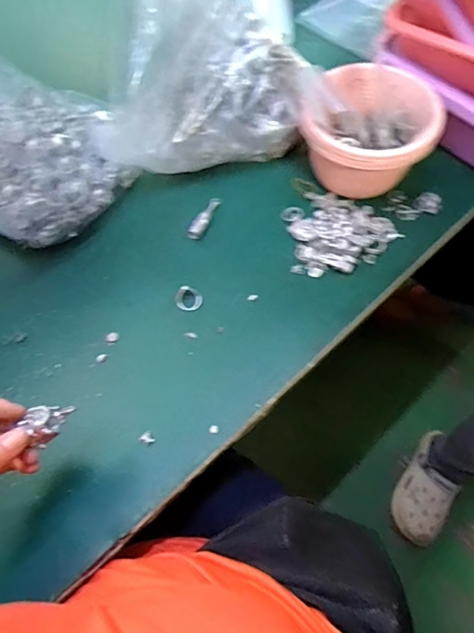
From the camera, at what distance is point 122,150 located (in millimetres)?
542

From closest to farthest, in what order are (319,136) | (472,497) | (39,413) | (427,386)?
1. (39,413)
2. (319,136)
3. (472,497)
4. (427,386)

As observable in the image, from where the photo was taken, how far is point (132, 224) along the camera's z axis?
539 mm

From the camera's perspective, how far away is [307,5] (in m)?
0.712

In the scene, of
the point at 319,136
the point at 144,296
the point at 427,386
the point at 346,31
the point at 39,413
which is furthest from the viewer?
the point at 427,386

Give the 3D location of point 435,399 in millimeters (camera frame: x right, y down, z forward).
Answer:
(523, 219, 1147)

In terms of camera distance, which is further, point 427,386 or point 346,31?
point 427,386

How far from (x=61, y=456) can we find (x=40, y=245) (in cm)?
25.3

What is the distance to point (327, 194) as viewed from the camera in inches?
21.26

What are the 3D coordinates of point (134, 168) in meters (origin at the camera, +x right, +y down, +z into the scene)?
(-0.131, -0.189, 0.558)

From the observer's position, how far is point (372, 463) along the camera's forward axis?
108.3 cm

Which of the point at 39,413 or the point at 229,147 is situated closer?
the point at 39,413

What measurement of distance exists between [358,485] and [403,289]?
1.743ft

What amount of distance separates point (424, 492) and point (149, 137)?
94.9 cm

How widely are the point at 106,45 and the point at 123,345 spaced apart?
43.9cm

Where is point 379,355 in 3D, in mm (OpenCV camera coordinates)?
(407, 111, 1244)

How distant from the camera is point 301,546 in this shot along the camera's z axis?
439 mm

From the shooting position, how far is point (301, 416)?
1.245 metres

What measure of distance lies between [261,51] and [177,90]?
4.33 inches

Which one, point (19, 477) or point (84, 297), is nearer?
point (19, 477)

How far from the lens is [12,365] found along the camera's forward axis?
0.471 m

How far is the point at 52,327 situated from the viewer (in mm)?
490

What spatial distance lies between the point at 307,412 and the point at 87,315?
88.4 cm
